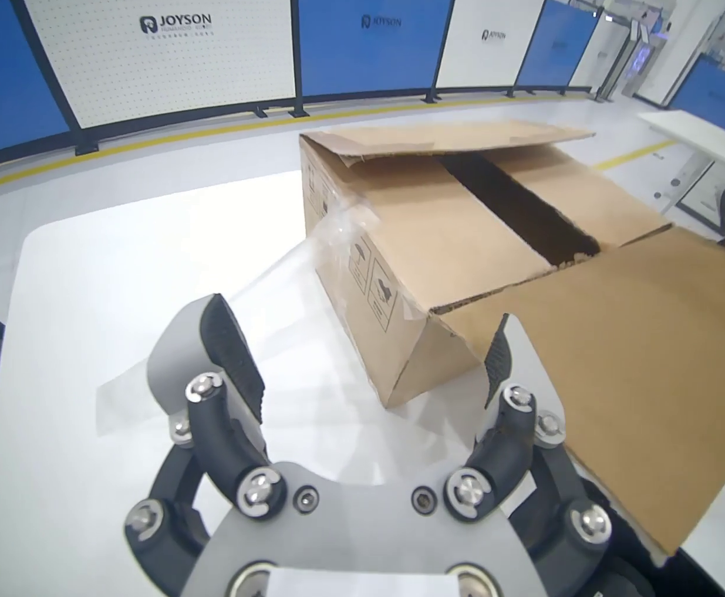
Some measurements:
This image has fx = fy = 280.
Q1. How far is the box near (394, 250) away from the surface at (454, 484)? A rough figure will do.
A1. 14 cm

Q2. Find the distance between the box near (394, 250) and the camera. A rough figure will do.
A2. 18 cm

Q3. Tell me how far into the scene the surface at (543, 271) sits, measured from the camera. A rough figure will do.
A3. 18 cm

